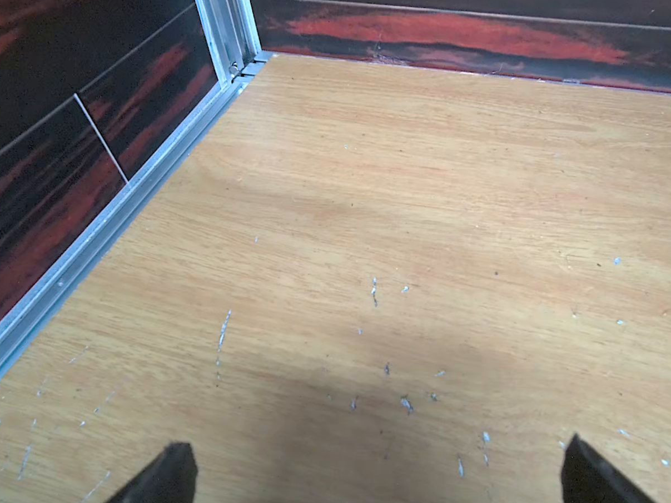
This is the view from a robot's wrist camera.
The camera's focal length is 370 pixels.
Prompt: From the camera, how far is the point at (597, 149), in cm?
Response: That's 26.9cm.

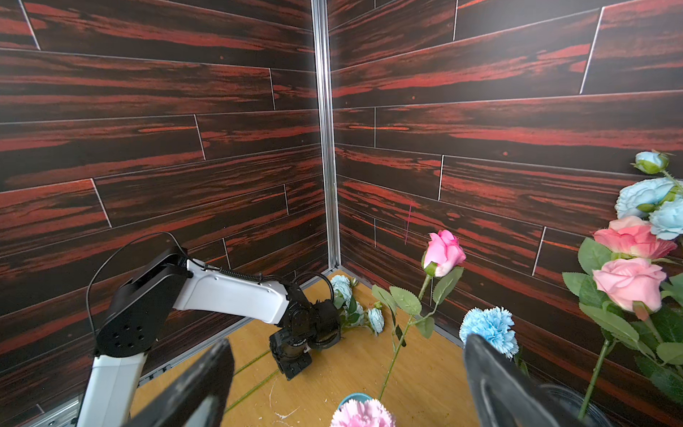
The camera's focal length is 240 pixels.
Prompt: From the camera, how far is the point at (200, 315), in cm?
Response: That's 76.9cm.

